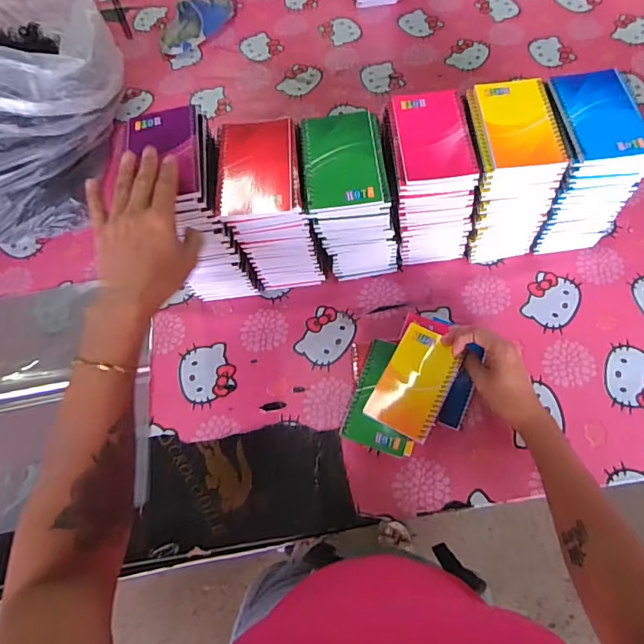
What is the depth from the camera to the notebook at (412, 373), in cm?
58.7
